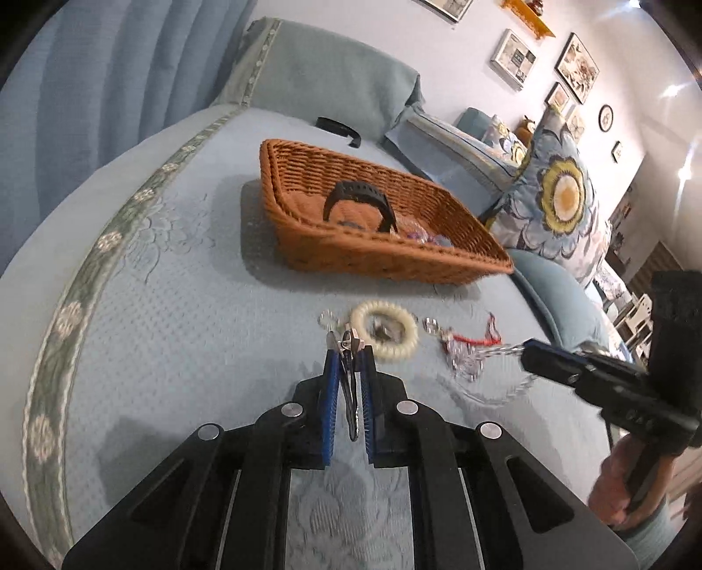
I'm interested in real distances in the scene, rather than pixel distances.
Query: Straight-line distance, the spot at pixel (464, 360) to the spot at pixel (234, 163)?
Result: 38.1 centimetres
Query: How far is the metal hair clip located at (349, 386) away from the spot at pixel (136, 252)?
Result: 19.0 centimetres
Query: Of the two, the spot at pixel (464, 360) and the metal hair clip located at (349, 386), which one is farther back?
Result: the spot at pixel (464, 360)
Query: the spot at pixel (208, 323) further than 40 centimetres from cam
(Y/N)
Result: N
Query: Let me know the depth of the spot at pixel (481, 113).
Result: 112.6 centimetres
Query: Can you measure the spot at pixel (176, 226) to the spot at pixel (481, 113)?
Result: 157.3 centimetres
